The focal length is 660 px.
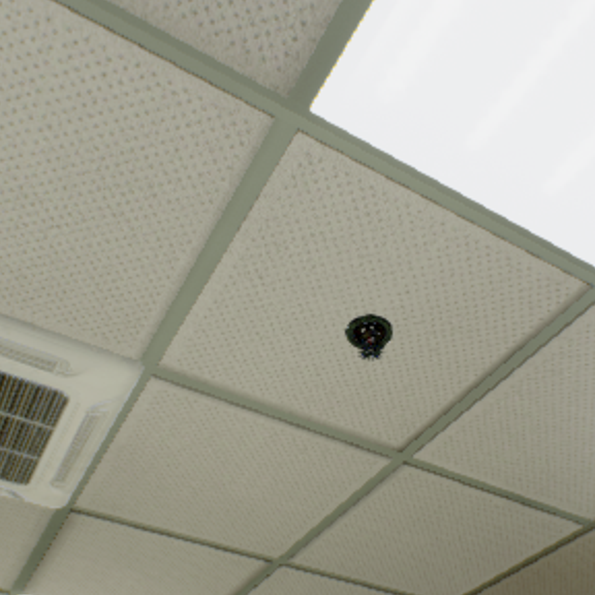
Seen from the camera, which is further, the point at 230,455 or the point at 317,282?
the point at 230,455

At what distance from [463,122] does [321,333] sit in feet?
2.49

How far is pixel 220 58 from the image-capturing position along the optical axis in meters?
1.46

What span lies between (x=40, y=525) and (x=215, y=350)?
1432mm

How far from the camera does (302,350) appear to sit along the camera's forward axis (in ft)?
6.73

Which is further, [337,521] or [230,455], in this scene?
[337,521]

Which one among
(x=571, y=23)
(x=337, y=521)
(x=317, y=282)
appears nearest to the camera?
(x=571, y=23)

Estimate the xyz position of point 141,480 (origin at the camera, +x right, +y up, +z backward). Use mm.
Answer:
(-610, -729, -2583)

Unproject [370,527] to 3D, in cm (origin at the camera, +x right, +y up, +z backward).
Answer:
(32, -101, -279)

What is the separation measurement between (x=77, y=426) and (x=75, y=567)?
4.09ft

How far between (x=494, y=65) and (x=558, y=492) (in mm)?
1819

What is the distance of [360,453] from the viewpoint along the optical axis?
2418 millimetres

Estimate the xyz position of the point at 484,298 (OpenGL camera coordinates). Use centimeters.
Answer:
(54, -1, -188)

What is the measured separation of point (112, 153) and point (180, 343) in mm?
653

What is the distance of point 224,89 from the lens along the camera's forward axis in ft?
4.96

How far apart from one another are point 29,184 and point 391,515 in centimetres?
190

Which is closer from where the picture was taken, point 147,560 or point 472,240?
point 472,240

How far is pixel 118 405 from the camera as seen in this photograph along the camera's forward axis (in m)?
2.22

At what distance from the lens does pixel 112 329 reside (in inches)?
79.4

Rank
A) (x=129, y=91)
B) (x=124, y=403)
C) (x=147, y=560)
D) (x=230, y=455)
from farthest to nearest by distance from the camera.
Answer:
(x=147, y=560) > (x=230, y=455) > (x=124, y=403) > (x=129, y=91)

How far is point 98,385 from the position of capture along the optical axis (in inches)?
83.1

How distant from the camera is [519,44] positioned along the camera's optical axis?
1407mm

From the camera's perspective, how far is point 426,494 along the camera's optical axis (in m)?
2.60
